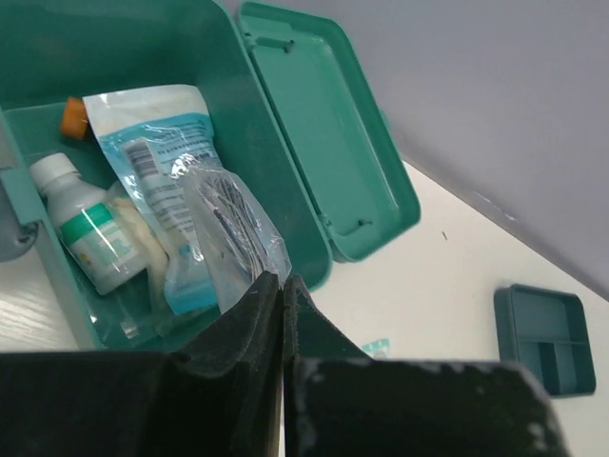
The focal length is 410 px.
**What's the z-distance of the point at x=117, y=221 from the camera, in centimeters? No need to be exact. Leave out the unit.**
29

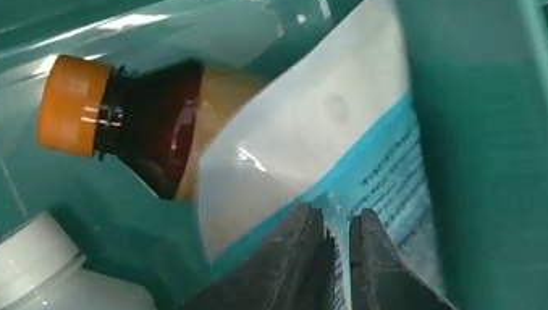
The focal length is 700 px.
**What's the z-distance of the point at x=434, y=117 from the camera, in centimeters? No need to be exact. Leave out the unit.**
19

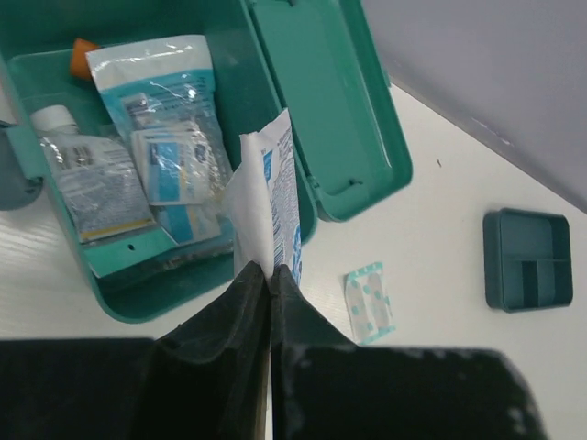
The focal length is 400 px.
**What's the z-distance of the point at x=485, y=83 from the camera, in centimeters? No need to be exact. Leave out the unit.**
51

